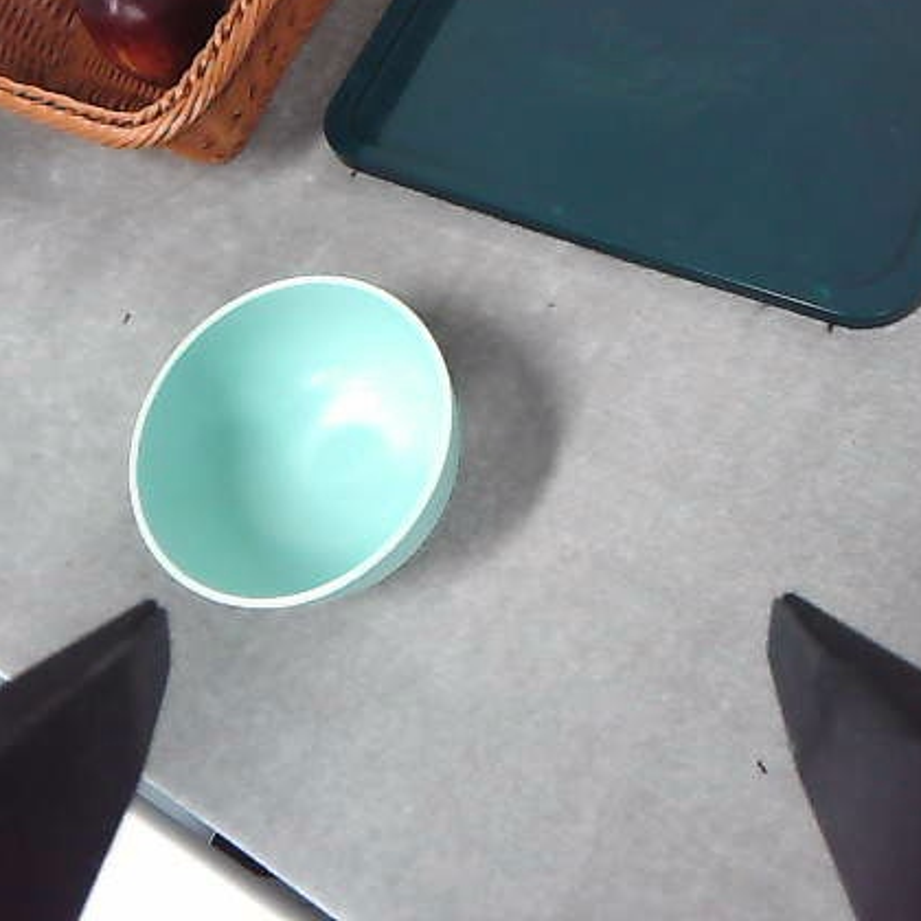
(1) In the wrist camera image, what side-to-side and up-down translation aligns the tool tip with the dark green tray @ <755, 108>?
Solution: Right by 112 millimetres, then up by 35 millimetres.
(2) Which side of the fingers is the teal bowl @ <292, 448> on, and how far over?
Solution: Left by 69 millimetres.
(3) How far away along the pointing direction is the teal bowl @ <292, 448> from the gripper fingertips?
Solution: 248 millimetres.
